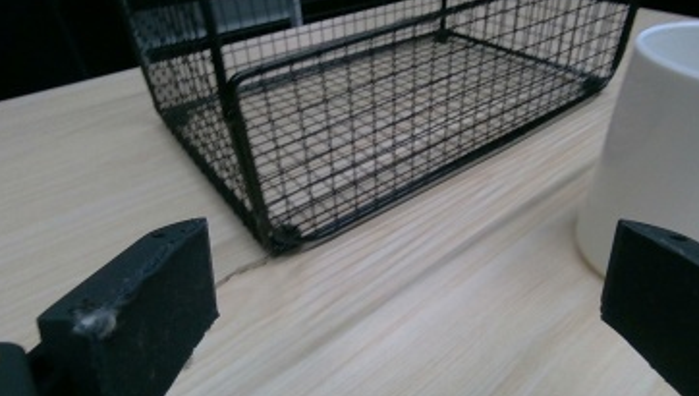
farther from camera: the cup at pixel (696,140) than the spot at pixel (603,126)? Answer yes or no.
No.
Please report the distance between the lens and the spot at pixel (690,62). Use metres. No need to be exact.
0.17 m.
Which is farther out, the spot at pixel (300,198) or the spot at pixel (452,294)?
The spot at pixel (300,198).
